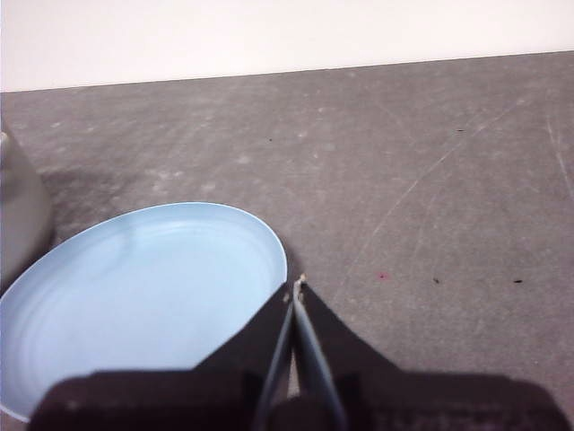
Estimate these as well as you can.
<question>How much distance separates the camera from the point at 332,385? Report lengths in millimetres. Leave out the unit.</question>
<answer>75</answer>
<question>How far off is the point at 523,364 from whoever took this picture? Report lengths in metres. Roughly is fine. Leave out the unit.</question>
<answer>0.23</answer>
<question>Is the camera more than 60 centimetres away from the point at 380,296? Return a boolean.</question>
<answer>False</answer>
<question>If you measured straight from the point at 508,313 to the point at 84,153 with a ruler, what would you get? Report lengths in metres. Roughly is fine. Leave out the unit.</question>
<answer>0.52</answer>
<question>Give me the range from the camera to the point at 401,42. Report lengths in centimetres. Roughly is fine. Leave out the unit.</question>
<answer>69</answer>
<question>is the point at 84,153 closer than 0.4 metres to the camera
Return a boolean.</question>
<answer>False</answer>
